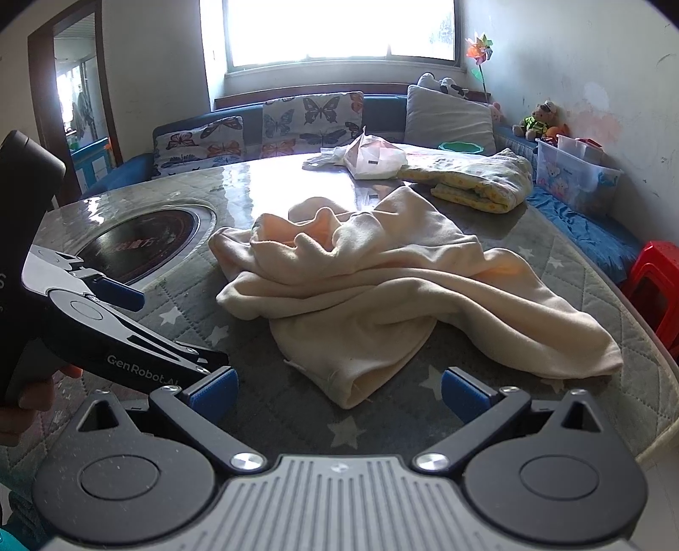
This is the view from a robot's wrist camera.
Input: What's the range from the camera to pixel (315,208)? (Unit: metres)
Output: 0.344 m
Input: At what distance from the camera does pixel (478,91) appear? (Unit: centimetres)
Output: 190.0 cm
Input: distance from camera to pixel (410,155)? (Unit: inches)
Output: 23.9 in
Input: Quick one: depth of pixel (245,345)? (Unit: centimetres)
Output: 22.5 cm
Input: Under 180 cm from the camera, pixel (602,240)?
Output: Yes
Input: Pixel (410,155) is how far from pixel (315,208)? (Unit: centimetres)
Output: 37.1 cm
